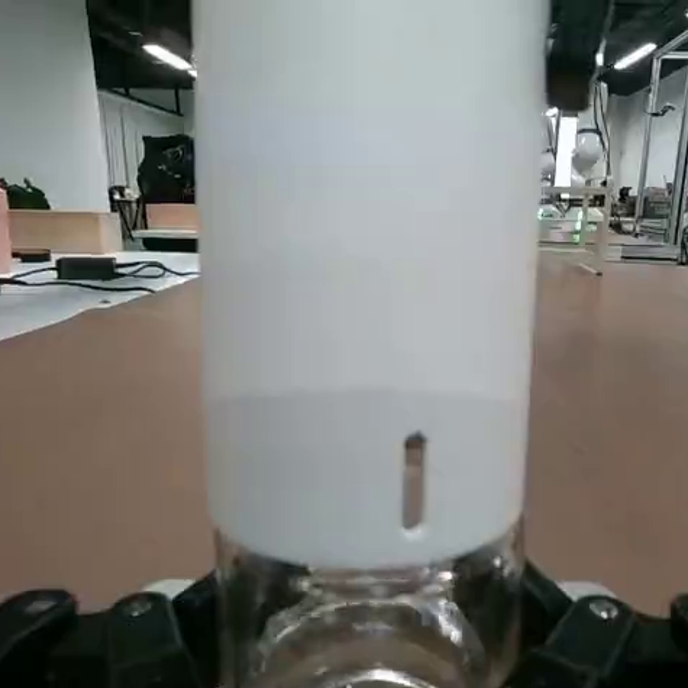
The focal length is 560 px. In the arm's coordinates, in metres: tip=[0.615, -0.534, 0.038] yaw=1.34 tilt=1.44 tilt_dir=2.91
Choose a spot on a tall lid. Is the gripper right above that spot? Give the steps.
Tall lid: at (371, 259)
Spot straight below the gripper: (388, 657)
Gap right in the image ≈ 0.002 m
Gap up in the image ≈ -0.059 m (measured in the arm's xy plane; from this camera angle, the point appears above the landing spot)
Image right, in the arm's axes = (cos(yaw), sin(yaw)) = (cos(1.34), sin(1.34)) = (0.229, 0.973)
Image up, in the arm's axes = (-sin(yaw), cos(yaw)) = (-0.973, 0.229)
Move = gap right * image right + gap up * image up = 0.002 * (0.229, 0.973) + (-0.059) * (-0.973, 0.229) = (0.058, -0.012) m
Target = tip + move = (0.615, -0.534) + (0.058, -0.012) = (0.673, -0.546) m
Length of the move = sqrt(0.058^2 + (-0.012)^2) = 0.059 m
Lined up (within 0.02 m)? 0.059 >= 0.02, so no
